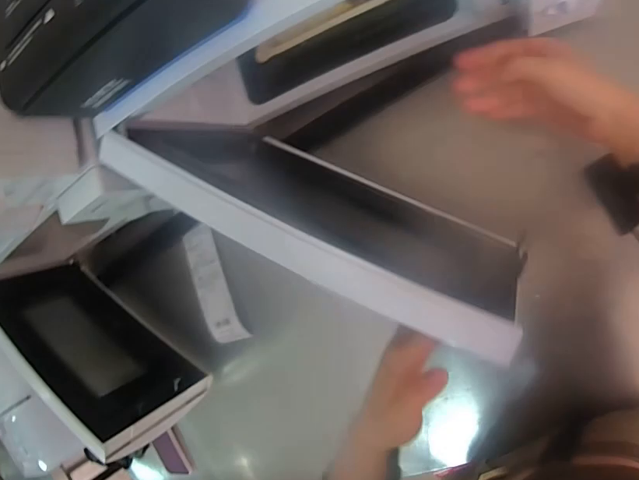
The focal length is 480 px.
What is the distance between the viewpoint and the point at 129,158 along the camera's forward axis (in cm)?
36.6

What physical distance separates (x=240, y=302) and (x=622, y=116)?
54.7 cm

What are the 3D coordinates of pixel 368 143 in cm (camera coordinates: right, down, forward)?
(5.8, -11.5, 56.8)

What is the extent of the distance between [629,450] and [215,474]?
0.64 m

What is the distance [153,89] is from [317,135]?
26.8 cm

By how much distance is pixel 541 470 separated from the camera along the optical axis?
0.40 m

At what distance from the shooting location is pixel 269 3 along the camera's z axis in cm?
29.7

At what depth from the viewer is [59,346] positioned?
608mm

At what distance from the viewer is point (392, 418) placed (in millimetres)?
327

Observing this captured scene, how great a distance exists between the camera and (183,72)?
1.077ft

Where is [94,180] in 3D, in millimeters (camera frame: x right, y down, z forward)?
(-214, -48, 411)

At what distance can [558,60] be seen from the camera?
0.31 meters

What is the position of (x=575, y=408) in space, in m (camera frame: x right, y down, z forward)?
(0.295, 0.214, 0.496)

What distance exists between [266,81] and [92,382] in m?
0.44

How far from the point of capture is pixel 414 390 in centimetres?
32.4

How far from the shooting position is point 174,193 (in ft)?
1.15
